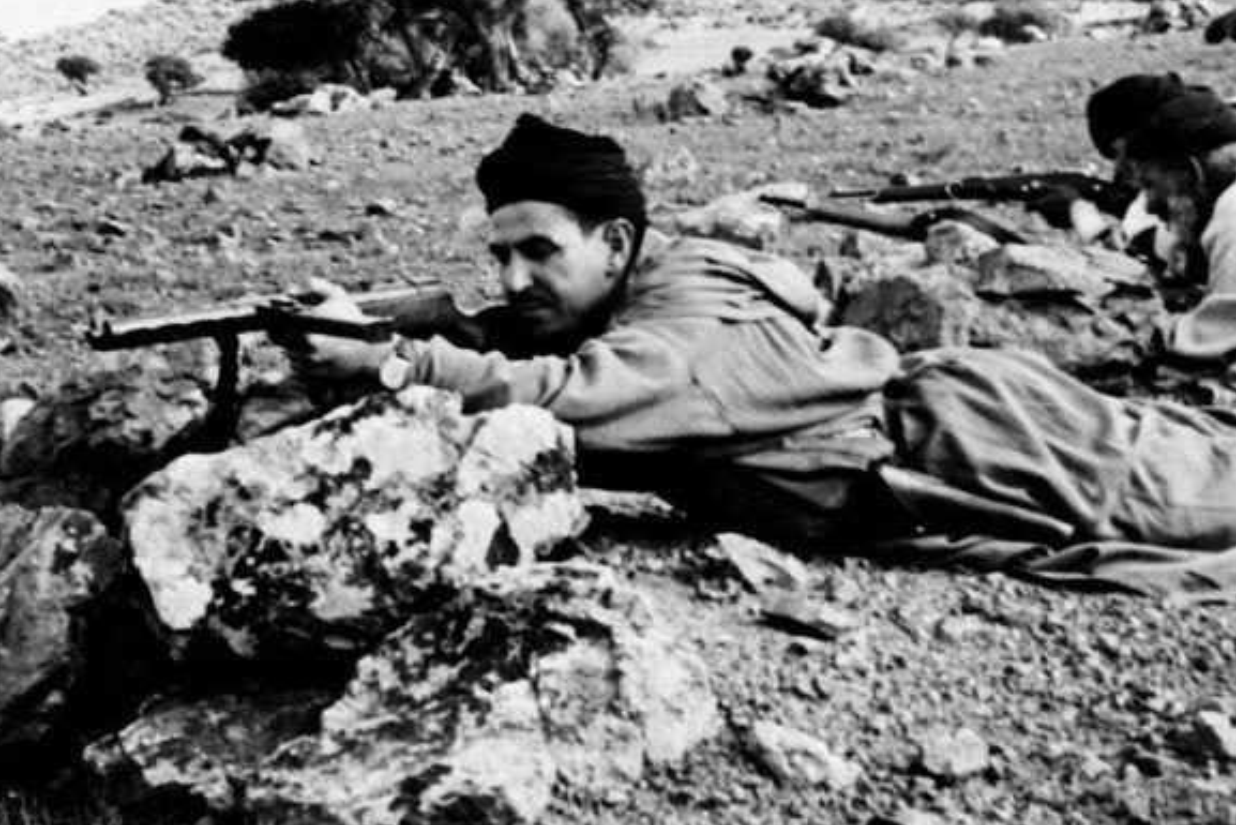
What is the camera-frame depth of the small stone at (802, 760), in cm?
380.3
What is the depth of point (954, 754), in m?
3.844
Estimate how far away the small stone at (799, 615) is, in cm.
432.4
